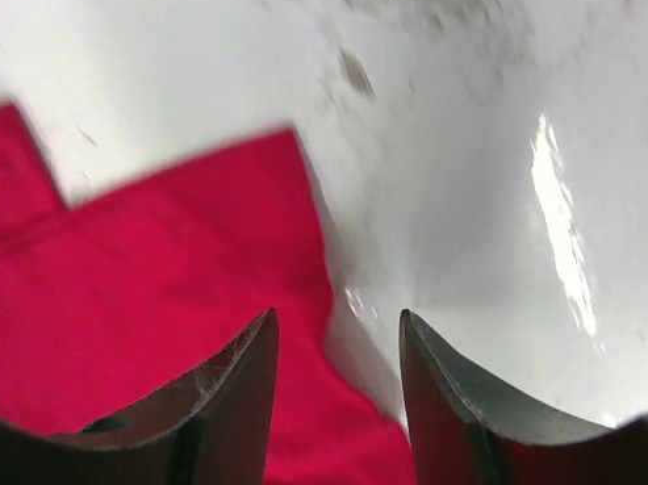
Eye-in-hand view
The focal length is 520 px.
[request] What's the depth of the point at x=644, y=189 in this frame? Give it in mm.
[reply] 129 millimeters from the camera.
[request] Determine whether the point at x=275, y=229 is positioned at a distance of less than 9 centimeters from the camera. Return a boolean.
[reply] False
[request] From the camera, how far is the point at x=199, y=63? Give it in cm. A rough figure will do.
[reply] 15 centimeters, roughly.
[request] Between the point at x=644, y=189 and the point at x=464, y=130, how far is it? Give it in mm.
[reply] Best guess: 49 millimeters.
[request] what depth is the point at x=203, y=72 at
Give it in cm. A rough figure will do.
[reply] Estimated at 15 centimeters.
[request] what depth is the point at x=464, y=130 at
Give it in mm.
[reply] Estimated at 135 millimeters.
